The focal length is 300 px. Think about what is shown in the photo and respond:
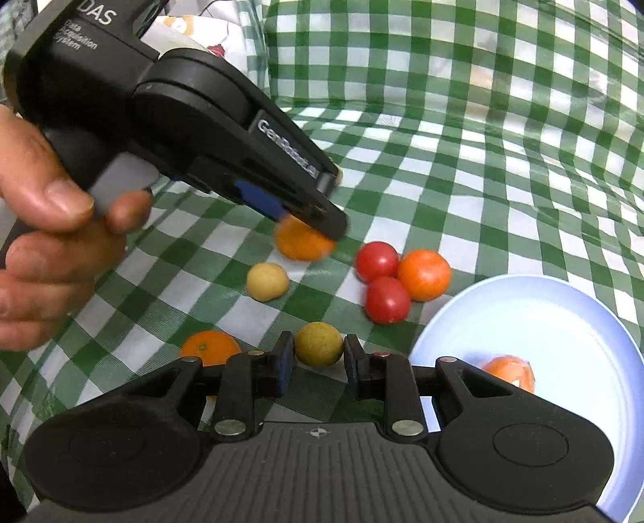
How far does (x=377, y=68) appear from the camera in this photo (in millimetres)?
369

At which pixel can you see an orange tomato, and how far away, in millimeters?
[424, 274], 191 millimeters

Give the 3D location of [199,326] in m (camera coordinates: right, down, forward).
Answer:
(-0.084, 0.040, 0.197)

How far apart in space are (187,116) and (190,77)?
0.01 m

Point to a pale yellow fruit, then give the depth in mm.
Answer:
[268,282], 200 mm

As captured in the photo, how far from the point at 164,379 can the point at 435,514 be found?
7.7cm

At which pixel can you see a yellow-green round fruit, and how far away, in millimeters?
(319, 344), 136 millimeters

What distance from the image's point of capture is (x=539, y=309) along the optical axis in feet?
0.56

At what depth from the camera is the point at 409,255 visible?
20.4 centimetres

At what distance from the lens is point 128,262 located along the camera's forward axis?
24.0 cm

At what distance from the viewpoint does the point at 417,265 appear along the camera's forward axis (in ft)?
0.64

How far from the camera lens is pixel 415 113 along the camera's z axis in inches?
15.26

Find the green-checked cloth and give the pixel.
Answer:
(483, 161)

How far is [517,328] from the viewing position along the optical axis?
170mm

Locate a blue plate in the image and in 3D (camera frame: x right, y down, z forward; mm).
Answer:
[564,322], at (179, 39, 163)

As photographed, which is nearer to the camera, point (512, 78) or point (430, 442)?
point (430, 442)

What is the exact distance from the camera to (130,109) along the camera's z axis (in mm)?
75

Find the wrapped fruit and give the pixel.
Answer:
(511, 373)

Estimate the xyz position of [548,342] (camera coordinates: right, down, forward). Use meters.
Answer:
(0.160, 0.051, 0.161)

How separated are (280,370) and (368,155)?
0.960ft

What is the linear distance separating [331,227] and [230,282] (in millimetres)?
94

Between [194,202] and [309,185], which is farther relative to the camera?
[194,202]
